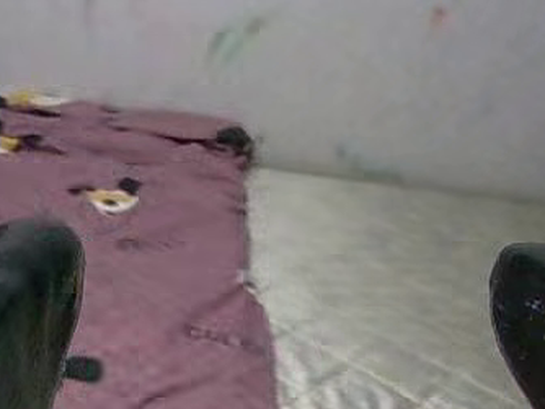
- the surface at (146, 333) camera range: 798 mm.
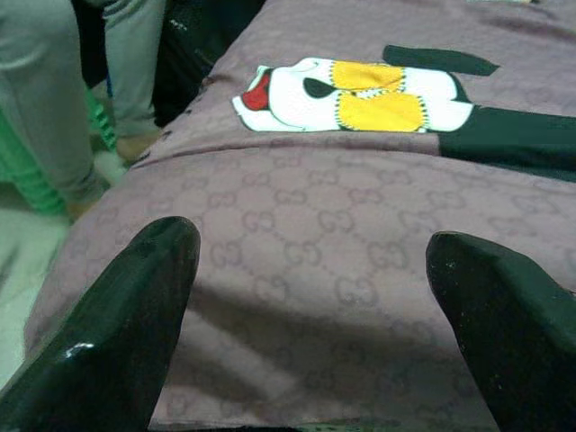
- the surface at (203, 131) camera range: 278 mm.
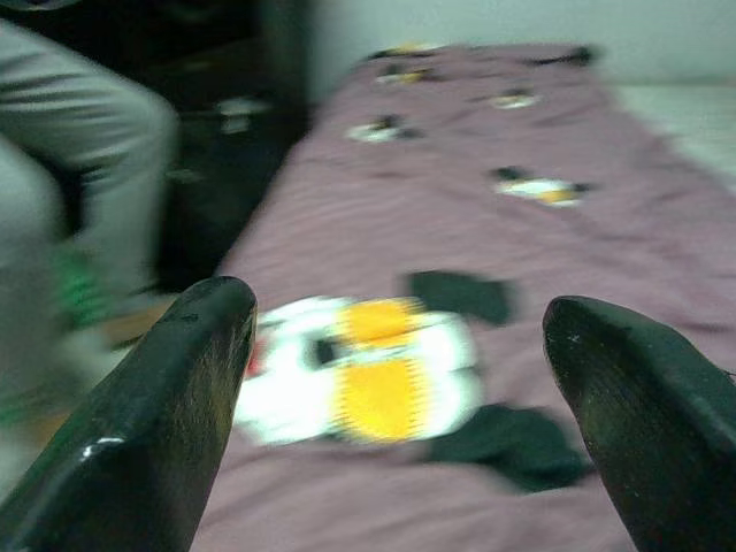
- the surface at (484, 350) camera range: 369 mm.
